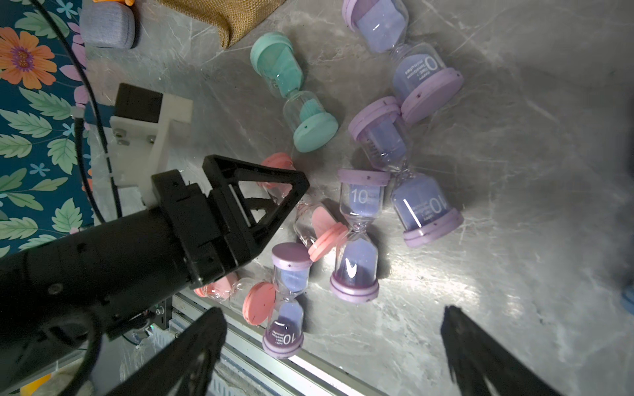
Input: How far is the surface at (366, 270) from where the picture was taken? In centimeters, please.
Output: Close to 18.5 centimeters.
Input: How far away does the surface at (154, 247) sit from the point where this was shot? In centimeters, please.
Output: The camera is 13.4 centimeters from the surface at (154, 247).
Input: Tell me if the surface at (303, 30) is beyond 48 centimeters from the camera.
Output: no
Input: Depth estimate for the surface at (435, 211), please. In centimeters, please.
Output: Depth: 15.1 centimeters.
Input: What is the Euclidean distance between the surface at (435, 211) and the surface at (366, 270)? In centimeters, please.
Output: They're about 7.2 centimeters apart.
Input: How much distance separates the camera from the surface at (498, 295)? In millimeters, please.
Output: 168 millimeters from the camera.
